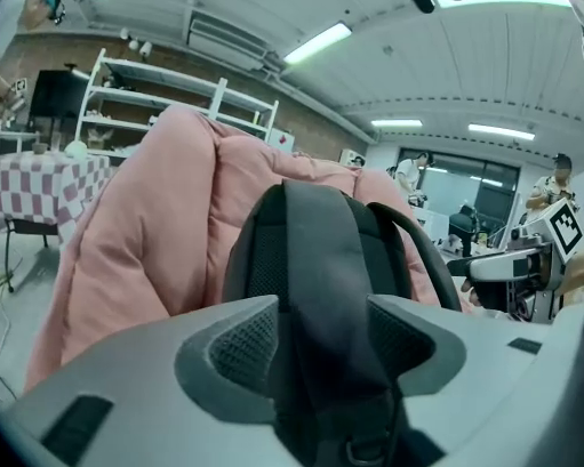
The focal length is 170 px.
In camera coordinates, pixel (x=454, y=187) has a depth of 3.28 metres.
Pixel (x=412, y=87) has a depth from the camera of 1.92 metres.
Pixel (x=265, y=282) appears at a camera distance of 0.15 metres.
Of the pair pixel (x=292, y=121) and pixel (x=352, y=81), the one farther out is pixel (x=292, y=121).
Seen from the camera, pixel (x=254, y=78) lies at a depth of 2.64 metres.
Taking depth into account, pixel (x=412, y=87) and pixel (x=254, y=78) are 3.03 metres apart.
